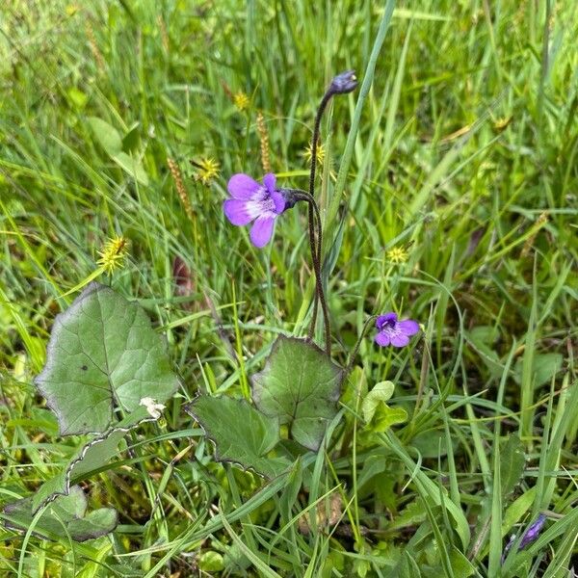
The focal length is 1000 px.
**Question:** How about the broad green leaf located at (x=102, y=361), does it exceed 10 centimetres across?
**Answer:** No

**Question:** Now determine: the flower stalk located at (x=334, y=88) or the broad green leaf located at (x=102, y=361), which is farther from the camera? Tell me briefly.
**Answer:** The broad green leaf is deeper.

**Question:** Tell me the distance between the flower stalk located at (x=334, y=88) and the broad green leaf located at (x=102, y=361). A rough figure will do. Tell me briefly.
**Answer:** About 11 centimetres apart.

